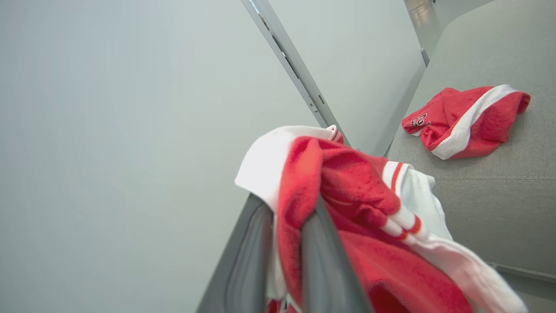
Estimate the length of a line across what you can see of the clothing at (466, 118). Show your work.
Actual size ≈ 12.4 cm
Endpoints: (465, 91), (468, 157)
Size in the image = sqrt((468 - 465)^2 + (157 - 91)^2) = 66 px
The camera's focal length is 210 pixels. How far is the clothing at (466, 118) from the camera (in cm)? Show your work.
Distance = focal length * actual size / size in the image = 210 * 12.4 / 66 = 39.5 cm
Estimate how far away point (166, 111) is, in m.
0.448
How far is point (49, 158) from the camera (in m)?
0.330
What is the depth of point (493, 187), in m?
0.346
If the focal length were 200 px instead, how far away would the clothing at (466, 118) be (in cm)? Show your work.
Distance = focal length * actual size / size in the image = 200 * 12.4 / 66 = 37.6 cm
